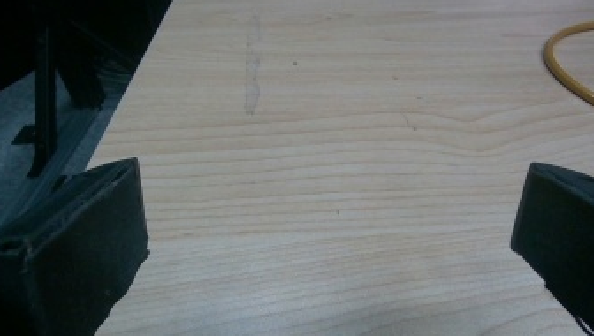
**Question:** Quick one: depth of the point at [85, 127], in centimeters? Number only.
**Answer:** 122.4

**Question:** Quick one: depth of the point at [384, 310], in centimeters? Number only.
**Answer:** 13.3

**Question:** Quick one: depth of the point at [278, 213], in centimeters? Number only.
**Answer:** 16.7

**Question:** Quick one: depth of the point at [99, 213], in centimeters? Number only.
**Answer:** 7.2

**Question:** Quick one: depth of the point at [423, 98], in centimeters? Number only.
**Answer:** 23.4

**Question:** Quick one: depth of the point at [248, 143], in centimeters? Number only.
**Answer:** 20.3

